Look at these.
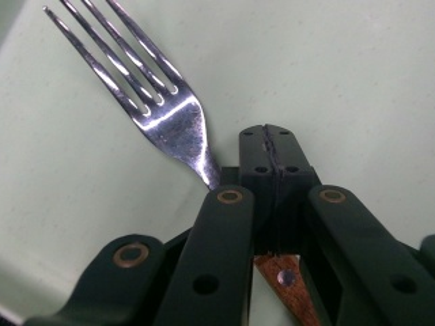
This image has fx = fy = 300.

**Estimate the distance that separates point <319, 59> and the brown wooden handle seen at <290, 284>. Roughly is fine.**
approx. 82 mm

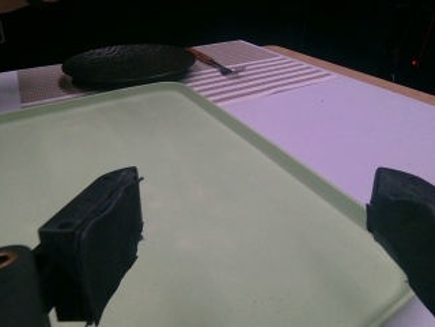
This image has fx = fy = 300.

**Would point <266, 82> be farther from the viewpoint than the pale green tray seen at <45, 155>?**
yes

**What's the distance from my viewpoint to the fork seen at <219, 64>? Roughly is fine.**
approx. 537 mm

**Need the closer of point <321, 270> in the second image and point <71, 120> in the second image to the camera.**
point <321, 270> in the second image

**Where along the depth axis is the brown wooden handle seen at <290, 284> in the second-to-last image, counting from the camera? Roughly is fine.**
approx. 95 mm

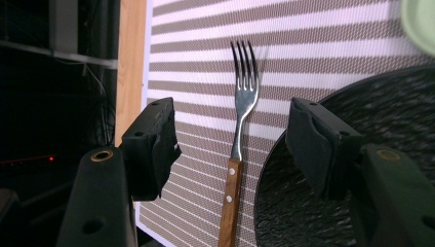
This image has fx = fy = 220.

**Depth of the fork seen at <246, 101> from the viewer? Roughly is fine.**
approx. 206 mm

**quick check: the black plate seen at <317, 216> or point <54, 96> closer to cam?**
the black plate seen at <317, 216>

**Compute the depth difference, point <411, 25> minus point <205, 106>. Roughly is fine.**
approx. -112 mm

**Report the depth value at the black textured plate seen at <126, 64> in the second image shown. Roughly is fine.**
approx. 511 mm

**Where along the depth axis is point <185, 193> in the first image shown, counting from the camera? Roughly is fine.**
approx. 114 mm

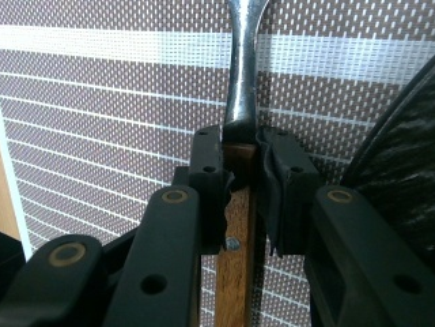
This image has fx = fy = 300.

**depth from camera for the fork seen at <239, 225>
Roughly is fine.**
approx. 103 mm

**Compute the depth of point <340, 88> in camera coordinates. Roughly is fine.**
approx. 89 mm

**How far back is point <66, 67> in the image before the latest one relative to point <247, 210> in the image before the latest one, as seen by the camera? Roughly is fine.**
approx. 1205 mm

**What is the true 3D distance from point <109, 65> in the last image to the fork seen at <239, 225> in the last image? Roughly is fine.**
approx. 86 mm

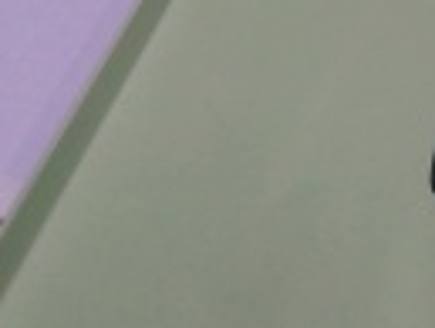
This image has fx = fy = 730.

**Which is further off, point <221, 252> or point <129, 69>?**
point <129, 69>

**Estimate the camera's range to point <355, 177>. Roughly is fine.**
approx. 255 mm

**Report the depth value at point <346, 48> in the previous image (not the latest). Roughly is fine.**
approx. 84 mm

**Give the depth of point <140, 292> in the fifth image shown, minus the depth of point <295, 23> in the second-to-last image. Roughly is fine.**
148 mm

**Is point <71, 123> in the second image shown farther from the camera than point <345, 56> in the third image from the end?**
yes

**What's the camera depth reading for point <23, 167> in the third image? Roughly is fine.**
approx. 1313 mm

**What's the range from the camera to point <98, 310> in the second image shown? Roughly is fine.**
approx. 70 mm

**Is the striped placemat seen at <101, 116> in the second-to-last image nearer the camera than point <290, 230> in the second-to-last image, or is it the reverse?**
point <290, 230> in the second-to-last image

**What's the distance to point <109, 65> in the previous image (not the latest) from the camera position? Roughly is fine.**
approx. 125 mm

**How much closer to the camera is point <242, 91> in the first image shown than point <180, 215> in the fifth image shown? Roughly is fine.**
139 mm

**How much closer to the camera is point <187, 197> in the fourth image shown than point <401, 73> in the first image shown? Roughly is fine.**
32 mm

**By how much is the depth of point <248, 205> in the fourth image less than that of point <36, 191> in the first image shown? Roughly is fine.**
21 mm

